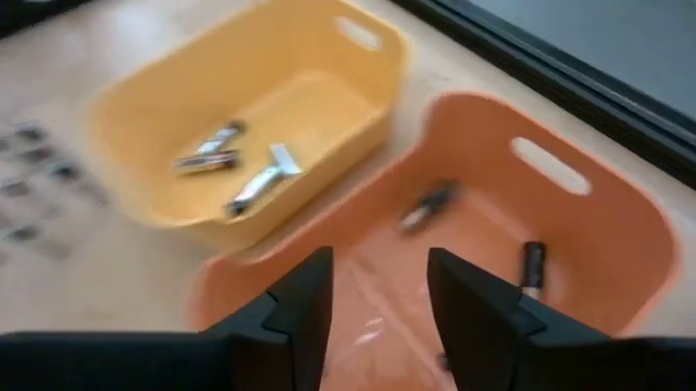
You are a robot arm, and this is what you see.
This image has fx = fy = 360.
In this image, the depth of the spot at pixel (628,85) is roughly 30.0 cm.
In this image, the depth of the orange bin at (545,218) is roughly 21.8 cm.
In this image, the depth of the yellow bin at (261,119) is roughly 31.2 cm.
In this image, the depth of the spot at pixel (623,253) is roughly 17.2 cm.
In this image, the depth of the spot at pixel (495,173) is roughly 23.1 cm.
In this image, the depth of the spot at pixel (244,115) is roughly 31.6 cm.
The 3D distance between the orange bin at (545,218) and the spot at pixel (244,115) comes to 25.1 cm.
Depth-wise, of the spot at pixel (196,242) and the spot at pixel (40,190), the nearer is the spot at pixel (196,242).
